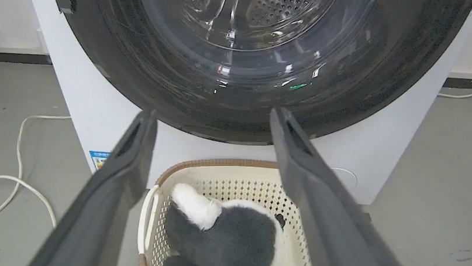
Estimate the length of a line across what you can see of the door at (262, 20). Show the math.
Actual size ≈ 48.0 cm
Edge pixels: (68, 20), (464, 20)
Apparent size = 464 - 68 = 396 px
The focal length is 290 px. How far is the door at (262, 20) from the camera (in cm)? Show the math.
Depth = focal length · actual size / apparent size = 290 · 48.0 / 396 = 35.2 cm
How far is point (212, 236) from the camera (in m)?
0.467
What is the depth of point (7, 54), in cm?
111.9
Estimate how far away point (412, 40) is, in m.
0.340
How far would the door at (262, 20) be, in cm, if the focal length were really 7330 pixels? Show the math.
Depth = focal length · actual size / apparent size = 7330 · 48.0 / 396 = 888.5 cm
